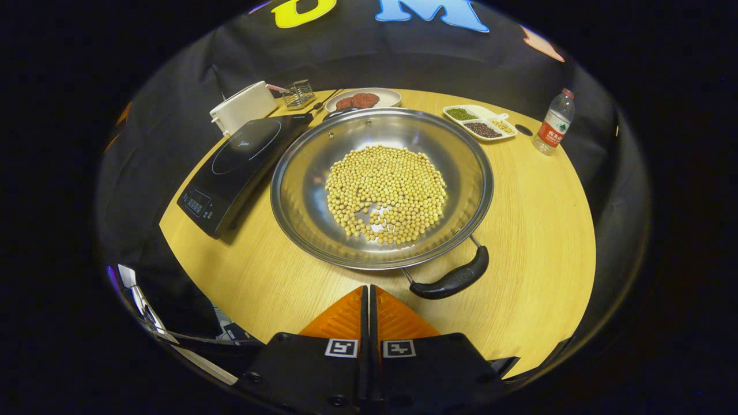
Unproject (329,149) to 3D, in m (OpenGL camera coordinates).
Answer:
(-0.064, 0.111, -0.270)

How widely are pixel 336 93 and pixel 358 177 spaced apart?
0.525 m

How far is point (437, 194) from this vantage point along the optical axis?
0.228m

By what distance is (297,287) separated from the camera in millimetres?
195

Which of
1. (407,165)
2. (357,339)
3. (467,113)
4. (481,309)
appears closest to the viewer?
(357,339)

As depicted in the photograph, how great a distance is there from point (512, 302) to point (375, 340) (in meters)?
0.191

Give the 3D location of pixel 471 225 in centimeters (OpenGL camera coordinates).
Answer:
(9.1, -1.3, -14.8)

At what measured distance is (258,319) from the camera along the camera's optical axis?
6.72 inches

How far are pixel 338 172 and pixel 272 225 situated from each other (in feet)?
0.444

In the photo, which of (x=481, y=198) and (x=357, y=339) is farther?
(x=481, y=198)

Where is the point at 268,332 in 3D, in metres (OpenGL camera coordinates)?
(-0.129, -0.173, -0.159)

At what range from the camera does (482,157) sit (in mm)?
185

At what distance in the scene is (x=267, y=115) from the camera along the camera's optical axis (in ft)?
1.684

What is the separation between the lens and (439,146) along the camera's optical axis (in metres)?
0.245

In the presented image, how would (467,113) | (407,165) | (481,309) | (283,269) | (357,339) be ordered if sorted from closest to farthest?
1. (357,339)
2. (481,309)
3. (283,269)
4. (407,165)
5. (467,113)

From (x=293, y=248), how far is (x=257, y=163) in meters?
0.177

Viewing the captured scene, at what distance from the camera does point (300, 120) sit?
329mm

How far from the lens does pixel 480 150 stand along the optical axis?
7.40 inches

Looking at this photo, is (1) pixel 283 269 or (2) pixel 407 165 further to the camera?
(2) pixel 407 165

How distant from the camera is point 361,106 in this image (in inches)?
15.61

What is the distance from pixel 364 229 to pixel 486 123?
1.293ft

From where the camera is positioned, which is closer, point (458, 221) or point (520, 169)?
point (458, 221)

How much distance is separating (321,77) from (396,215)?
0.716 meters
